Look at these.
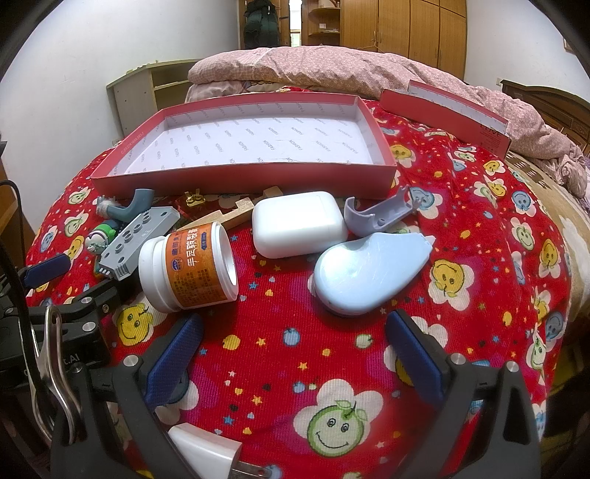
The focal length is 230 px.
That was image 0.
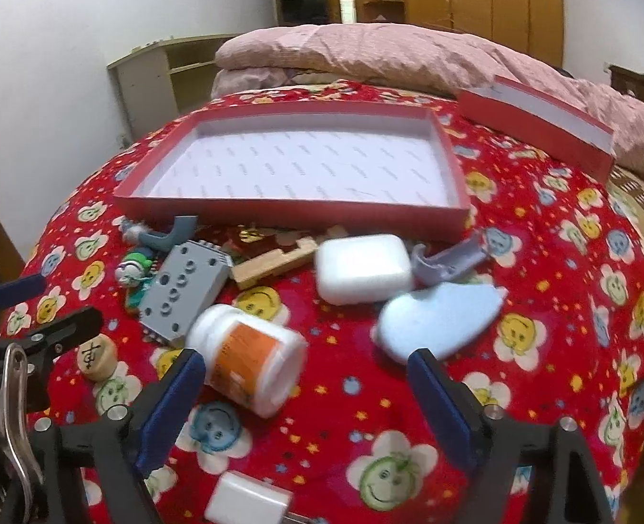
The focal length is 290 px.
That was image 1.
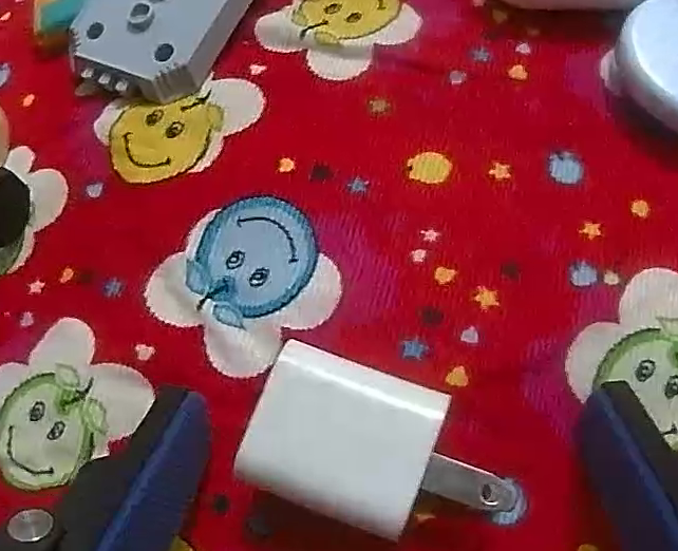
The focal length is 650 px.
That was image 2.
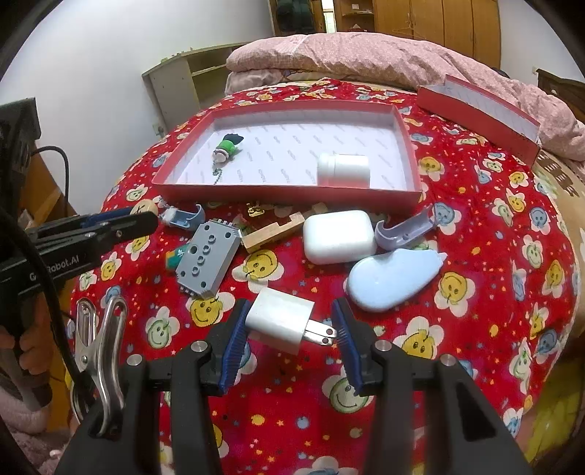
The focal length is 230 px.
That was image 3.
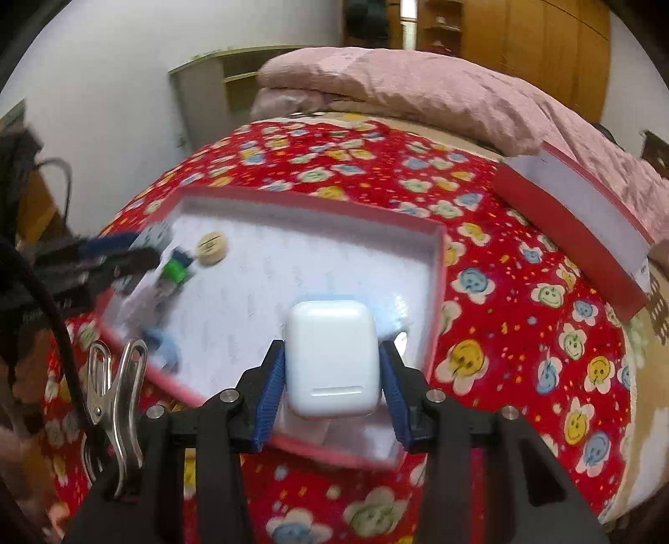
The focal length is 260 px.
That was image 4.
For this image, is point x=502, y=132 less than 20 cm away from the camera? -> No
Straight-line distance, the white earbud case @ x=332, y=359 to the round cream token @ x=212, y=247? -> 16 cm
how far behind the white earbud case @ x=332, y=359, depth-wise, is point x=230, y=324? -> 8 cm
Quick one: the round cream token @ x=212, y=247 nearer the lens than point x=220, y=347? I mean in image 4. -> No
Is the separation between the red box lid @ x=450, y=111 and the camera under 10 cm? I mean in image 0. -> No
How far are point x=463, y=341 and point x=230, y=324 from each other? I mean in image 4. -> 17 cm
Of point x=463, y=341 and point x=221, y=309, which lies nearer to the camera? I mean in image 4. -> Point x=463, y=341
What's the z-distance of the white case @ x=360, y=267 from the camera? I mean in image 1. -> 16 cm
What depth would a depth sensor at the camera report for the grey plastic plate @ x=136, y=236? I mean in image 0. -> 12 cm
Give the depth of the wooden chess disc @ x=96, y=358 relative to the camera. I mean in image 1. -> 13 cm
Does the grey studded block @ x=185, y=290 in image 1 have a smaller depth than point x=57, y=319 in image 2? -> No
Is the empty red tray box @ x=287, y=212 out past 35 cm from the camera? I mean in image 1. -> No
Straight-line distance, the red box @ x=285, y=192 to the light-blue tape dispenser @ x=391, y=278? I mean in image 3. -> 11 cm
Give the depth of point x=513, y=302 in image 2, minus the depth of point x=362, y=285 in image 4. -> -7 cm
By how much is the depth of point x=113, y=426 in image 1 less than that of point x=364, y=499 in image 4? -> 6 cm
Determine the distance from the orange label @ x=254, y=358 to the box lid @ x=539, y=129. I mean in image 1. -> 46 cm
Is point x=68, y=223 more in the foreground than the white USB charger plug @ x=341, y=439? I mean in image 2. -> No
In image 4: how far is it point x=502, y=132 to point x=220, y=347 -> 66 cm
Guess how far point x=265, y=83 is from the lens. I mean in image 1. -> 74 cm
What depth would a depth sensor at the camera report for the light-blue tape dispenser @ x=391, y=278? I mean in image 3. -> 14 cm
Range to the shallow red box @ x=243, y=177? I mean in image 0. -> 15 cm
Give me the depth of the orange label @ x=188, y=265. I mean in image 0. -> 9 cm
